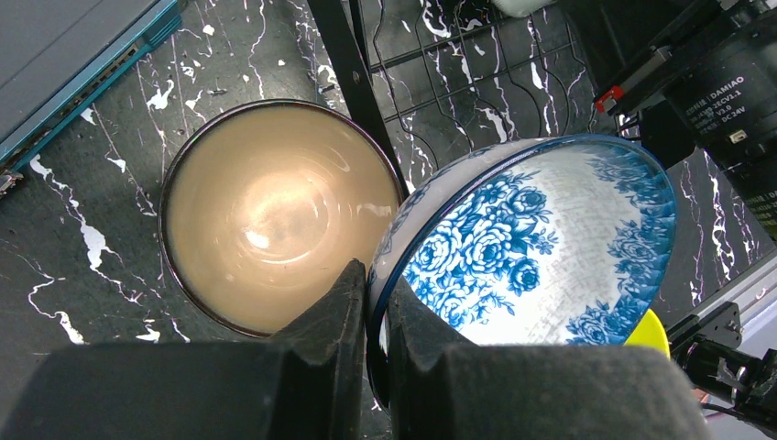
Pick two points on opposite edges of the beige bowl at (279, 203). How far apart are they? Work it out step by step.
True size ≈ 11.8 cm
Edges: (176, 279), (363, 133)
Size in pixels = √((363 − 176)² + (279 − 133)²) = 237 px
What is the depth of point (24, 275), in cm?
23.5
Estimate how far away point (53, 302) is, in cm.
24.2
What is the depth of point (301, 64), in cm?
28.0
